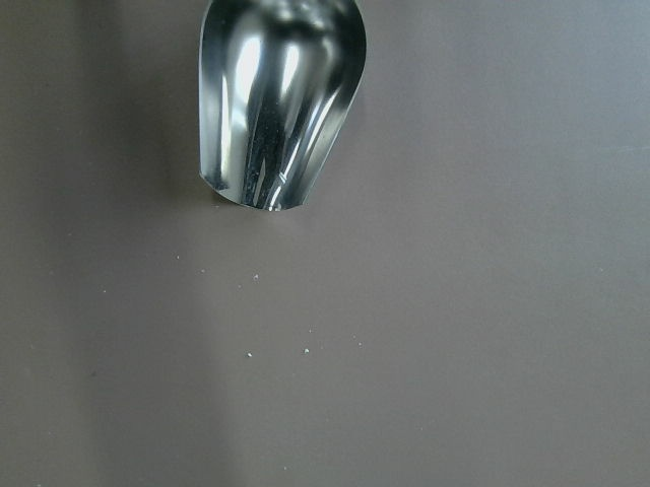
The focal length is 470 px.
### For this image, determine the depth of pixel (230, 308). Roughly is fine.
32cm

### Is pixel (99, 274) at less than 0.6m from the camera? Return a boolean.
True

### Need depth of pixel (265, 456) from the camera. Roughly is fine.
33cm

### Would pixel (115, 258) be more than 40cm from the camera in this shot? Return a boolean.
False

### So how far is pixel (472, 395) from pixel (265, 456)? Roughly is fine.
16cm

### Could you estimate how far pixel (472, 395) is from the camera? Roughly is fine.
34cm

